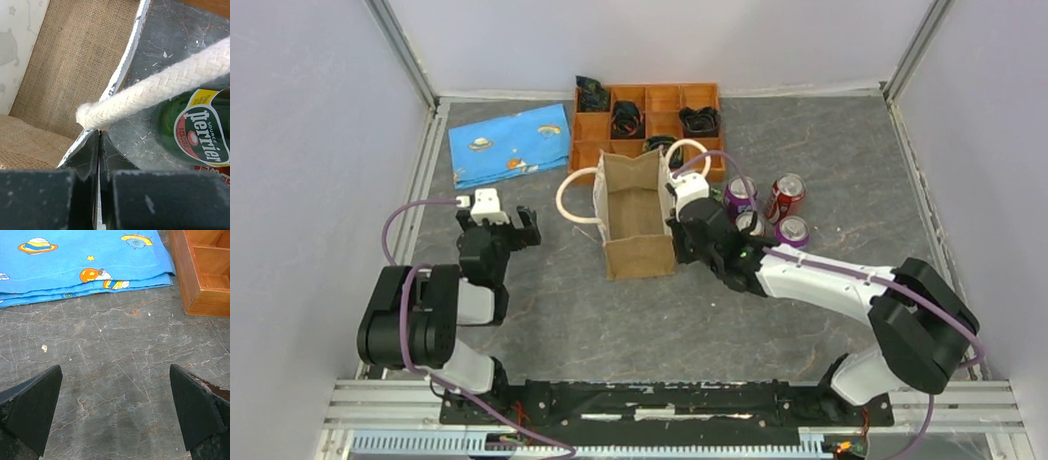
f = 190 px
**Of the surface at (x=57, y=121) and the surface at (x=191, y=82), which is a longer way from the camera?**
surface at (x=57, y=121)

**How far away from the viewer does the surface at (x=3, y=90) sit in mm? Digits only.**
207

**Is the canvas bag @ (x=59, y=71) less than 100 millimetres away from where the picture was taken?**
no

